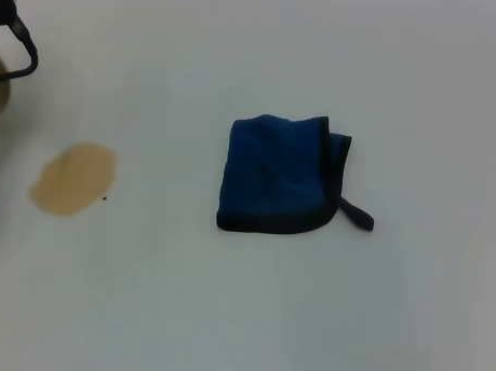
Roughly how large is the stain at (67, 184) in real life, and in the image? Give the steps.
Physical span: about 9.1 cm
Edge pixels: (37, 205), (114, 152)
Span in pixels = sqrt((114 - 37)^2 + (205 - 152)^2) = 93 px
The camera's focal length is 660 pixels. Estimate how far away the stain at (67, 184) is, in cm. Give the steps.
Depth = focal length * physical span / span in pixels = 660 * 9.1 / 93 = 64.6 cm
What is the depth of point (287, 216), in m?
0.568
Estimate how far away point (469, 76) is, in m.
0.661
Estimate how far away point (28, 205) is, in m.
0.608
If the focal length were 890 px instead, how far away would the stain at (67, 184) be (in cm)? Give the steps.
Depth = focal length * physical span / span in pixels = 890 * 9.1 / 93 = 87.1 cm
